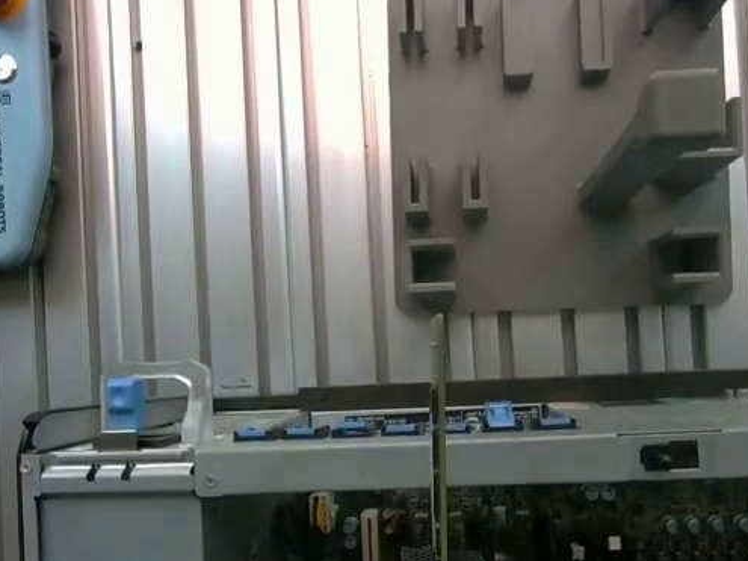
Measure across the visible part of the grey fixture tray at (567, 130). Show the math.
True span ~ 20.2 cm
Edges: (392, 143), (739, 143)
Span in the image = 739 - 392 = 347 px
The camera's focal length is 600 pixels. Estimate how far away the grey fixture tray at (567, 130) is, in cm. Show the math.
Depth = focal length * true span / span in the image = 600 * 20.2 / 347 = 34.9 cm
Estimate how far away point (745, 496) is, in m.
0.347
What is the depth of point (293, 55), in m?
0.399
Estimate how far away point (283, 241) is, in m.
0.396
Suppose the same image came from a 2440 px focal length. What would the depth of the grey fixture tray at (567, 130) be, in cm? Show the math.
Depth = focal length * true span / span in the image = 2440 * 20.2 / 347 = 142.0 cm
